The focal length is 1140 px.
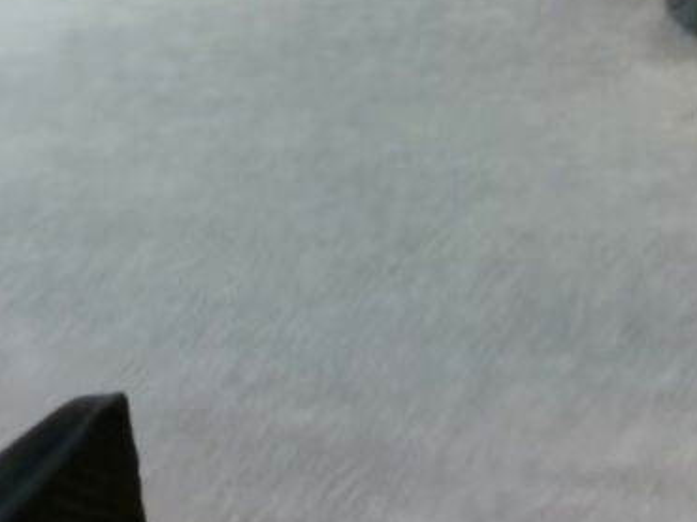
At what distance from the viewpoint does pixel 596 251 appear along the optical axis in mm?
490

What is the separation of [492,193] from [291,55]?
0.185m

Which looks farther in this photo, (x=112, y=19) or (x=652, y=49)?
(x=112, y=19)

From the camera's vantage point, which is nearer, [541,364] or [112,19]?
[541,364]

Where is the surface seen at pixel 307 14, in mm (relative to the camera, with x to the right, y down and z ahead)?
(-24, -146, 678)

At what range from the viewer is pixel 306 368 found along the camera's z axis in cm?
53.2

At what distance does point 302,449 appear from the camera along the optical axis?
509 millimetres

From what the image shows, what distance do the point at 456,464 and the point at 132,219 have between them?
0.267m

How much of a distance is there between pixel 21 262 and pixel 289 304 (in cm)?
19.4

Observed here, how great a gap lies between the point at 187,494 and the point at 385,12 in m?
0.288

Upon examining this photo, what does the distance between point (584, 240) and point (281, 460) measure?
16.4cm

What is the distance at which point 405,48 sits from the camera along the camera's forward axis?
621mm

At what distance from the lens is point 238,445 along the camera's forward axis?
20.75 inches

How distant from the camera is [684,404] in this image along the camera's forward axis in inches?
17.08

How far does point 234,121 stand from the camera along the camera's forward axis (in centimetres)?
65.6

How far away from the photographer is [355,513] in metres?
0.478

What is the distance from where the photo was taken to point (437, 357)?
0.500 metres

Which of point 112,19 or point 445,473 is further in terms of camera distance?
point 112,19

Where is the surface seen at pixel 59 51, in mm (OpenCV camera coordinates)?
(-192, -140, 779)

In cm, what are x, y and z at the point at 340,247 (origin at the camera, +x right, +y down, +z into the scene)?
(-0.4, -0.6, 56.4)

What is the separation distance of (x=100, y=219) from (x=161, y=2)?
0.174 m
